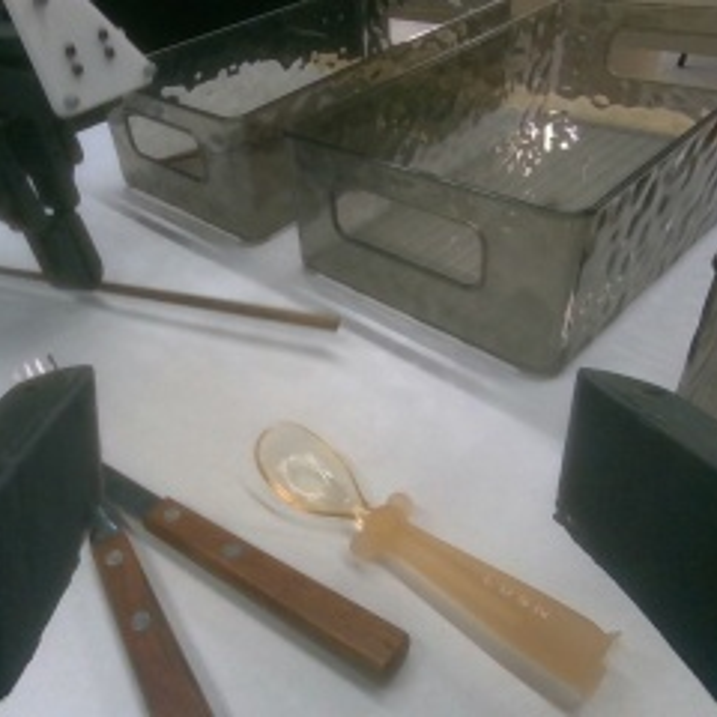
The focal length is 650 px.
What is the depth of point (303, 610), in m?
0.193
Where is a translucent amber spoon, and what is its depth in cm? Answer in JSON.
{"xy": [539, 634], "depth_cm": 17.7}
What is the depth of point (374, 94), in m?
0.343
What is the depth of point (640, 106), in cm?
42.4
